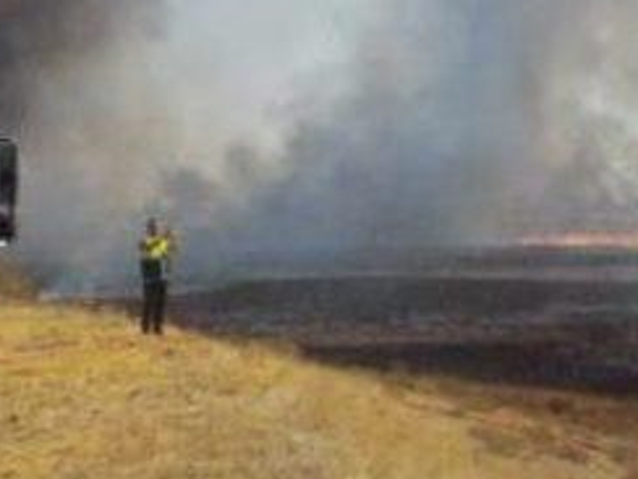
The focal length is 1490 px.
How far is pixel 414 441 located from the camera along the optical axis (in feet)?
58.3

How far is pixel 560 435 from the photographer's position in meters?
24.7

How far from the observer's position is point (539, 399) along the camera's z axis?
3456 cm

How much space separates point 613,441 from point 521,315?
3513cm

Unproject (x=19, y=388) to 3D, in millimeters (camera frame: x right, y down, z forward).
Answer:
(-3568, 1776, 18002)

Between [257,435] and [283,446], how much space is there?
1.76 ft

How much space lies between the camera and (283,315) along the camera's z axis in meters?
58.6

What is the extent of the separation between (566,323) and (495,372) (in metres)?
16.7

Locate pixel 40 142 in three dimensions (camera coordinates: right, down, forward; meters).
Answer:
(-13.59, -4.74, 73.36)

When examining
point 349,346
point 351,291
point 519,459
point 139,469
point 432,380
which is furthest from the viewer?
point 351,291

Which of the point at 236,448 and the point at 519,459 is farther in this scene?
the point at 519,459

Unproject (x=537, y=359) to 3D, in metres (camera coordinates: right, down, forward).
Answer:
(6.42, 3.53, 43.67)

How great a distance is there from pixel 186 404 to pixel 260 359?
7604 mm

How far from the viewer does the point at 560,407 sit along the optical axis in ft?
108

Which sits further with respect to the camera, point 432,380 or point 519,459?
point 432,380

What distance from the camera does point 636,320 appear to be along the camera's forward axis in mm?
56953

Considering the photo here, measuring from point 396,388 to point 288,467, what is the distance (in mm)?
15595

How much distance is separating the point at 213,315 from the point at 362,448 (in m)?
42.8

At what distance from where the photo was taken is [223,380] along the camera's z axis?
19524 millimetres

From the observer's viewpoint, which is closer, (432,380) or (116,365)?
(116,365)

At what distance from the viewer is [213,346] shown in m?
26.4

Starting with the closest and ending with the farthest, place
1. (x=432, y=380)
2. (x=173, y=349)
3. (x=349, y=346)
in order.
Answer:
1. (x=173, y=349)
2. (x=432, y=380)
3. (x=349, y=346)

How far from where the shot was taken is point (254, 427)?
15.8 m
